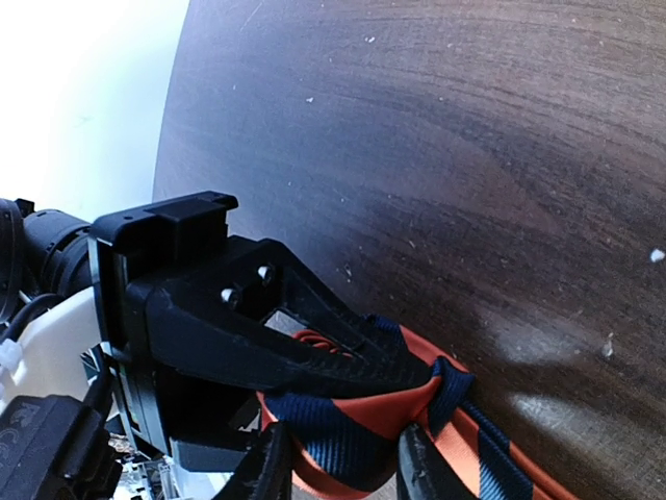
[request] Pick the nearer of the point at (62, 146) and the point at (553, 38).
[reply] The point at (553, 38).
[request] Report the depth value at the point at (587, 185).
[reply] 72 millimetres.
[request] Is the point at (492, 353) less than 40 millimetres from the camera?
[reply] No.
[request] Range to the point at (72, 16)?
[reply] 396 millimetres.
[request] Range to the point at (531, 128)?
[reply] 83 millimetres.
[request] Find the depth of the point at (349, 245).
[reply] 146 millimetres.
